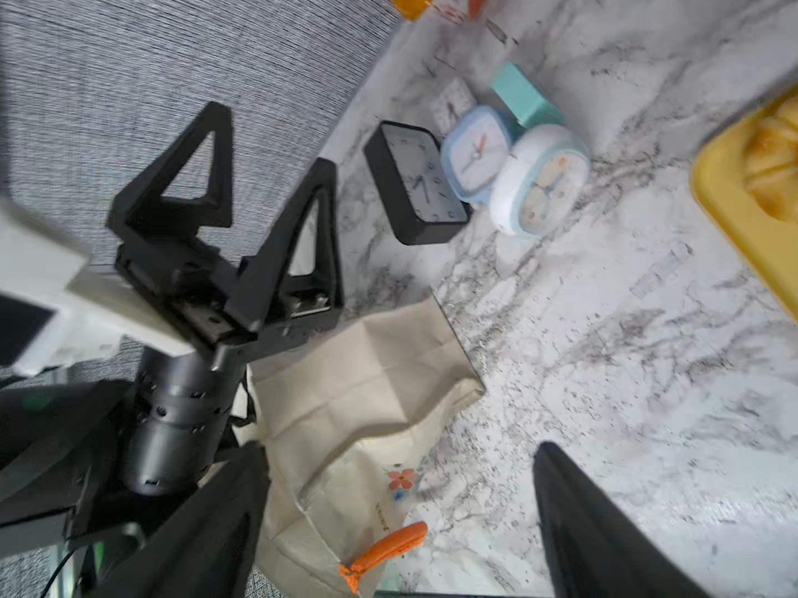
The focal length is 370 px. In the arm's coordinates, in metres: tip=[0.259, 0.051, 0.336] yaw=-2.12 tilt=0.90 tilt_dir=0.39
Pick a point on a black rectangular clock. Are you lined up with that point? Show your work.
Black rectangular clock: pixel (420, 183)
Where the gripper would land if lowered vertically: (671, 324)
Offset right in the image ≈ -0.236 m
Offset up in the image ≈ 0.140 m
Image right, in the arm's axes = (cos(yaw), sin(yaw)) = (cos(-2.12), sin(-2.12)) = (-0.522, -0.853)
Image up, in the arm's axes = (-sin(yaw), cos(yaw)) = (0.853, -0.522)
Move = offset right × image right + offset up × image up = -0.236 × (-0.522, -0.853) + 0.140 × (0.853, -0.522) = (0.243, 0.128) m
Target = tip + move = (0.259, 0.051) + (0.243, 0.128) = (0.502, 0.179) m
Distance to move = √(0.243² + 0.128²) = 0.275 m
Lined up (within 0.02 m)? 0.275 ≥ 0.02, so no
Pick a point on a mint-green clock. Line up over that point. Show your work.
Mint-green clock: pixel (522, 96)
Where the gripper would land if lowered vertically: (671, 324)
Offset right in the image ≈ -0.109 m
Offset up in the image ≈ 0.203 m
Image right, in the arm's axes = (cos(yaw), sin(yaw)) = (cos(-2.12), sin(-2.12)) = (-0.522, -0.853)
Image up, in the arm's axes = (-sin(yaw), cos(yaw)) = (0.853, -0.522)
Move = offset right × image right + offset up × image up = -0.109 × (-0.522, -0.853) + 0.203 × (0.853, -0.522) = (0.230, -0.013) m
Target = tip + move = (0.259, 0.051) + (0.230, -0.013) = (0.489, 0.038) m
Distance to move = √(0.230² + (-0.013)²) = 0.230 m
Lined up already (within 0.02 m)? 0.230 ≥ 0.02, so no
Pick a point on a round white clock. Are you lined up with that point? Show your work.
Round white clock: pixel (538, 183)
Where the gripper would land if lowered vertically: (671, 324)
Offset right in the image ≈ -0.091 m
Offset up in the image ≈ 0.120 m
Image right, in the arm's axes = (cos(yaw), sin(yaw)) = (cos(-2.12), sin(-2.12)) = (-0.522, -0.853)
Image up, in the arm's axes = (-sin(yaw), cos(yaw)) = (0.853, -0.522)
Move = offset right × image right + offset up × image up = -0.091 × (-0.522, -0.853) + 0.120 × (0.853, -0.522) = (0.150, 0.015) m
Target = tip + move = (0.259, 0.051) + (0.150, 0.015) = (0.409, 0.066) m
Distance to move = √(0.150² + 0.015²) = 0.151 m
Lined up (within 0.02 m)? 0.151 ≥ 0.02, so no
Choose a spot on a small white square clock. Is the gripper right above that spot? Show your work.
Small white square clock: pixel (455, 102)
Where the gripper would land if lowered vertically: (671, 324)
Offset right in the image ≈ -0.221 m
Offset up in the image ≈ 0.241 m
Image right, in the arm's axes = (cos(yaw), sin(yaw)) = (cos(-2.12), sin(-2.12)) = (-0.522, -0.853)
Image up, in the arm's axes = (-sin(yaw), cos(yaw)) = (0.853, -0.522)
Move = offset right × image right + offset up × image up = -0.221 × (-0.522, -0.853) + 0.241 × (0.853, -0.522) = (0.321, 0.063) m
Target = tip + move = (0.259, 0.051) + (0.321, 0.063) = (0.580, 0.114) m
Distance to move = √(0.321² + 0.063²) = 0.327 m
Lined up (within 0.02 m)? 0.327 ≥ 0.02, so no
